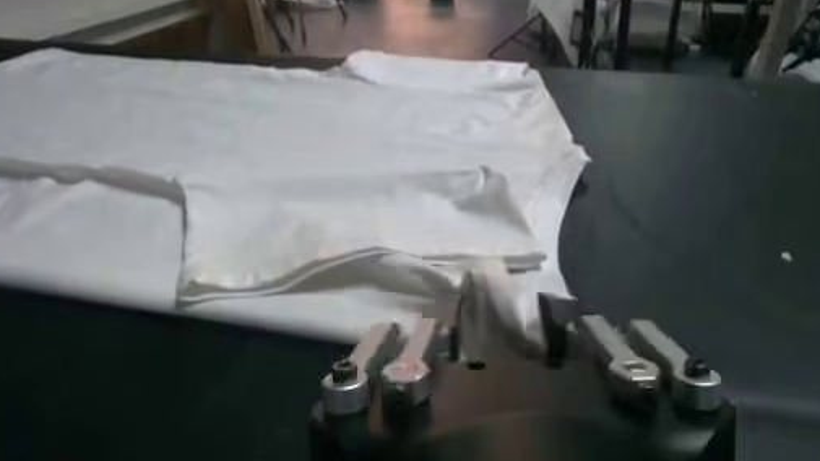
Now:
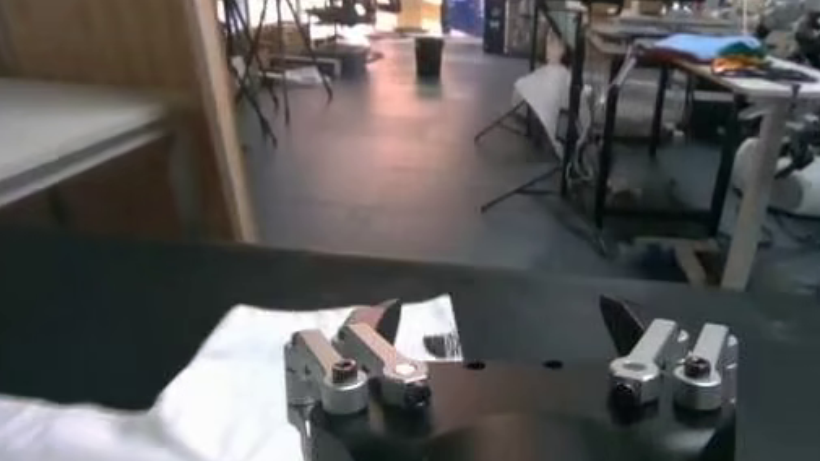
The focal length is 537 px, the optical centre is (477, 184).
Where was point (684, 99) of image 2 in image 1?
[701, 13]
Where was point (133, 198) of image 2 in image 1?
hidden
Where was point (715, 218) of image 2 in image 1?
hidden
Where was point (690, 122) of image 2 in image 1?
[707, 35]
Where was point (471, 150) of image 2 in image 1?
hidden
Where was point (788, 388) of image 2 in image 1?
[755, 121]
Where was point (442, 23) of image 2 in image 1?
out of view
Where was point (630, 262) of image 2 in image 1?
hidden
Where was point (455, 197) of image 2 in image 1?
hidden
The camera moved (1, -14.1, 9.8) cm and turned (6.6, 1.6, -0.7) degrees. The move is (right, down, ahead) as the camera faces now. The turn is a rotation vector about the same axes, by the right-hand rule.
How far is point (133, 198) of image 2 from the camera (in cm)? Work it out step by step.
Same point in image 1: hidden, so can't triangulate
Depth by eye ≈ 138.9 cm
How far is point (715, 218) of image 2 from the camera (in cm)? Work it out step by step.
Same point in image 1: hidden, so can't triangulate
Depth by eye ≈ 223.5 cm
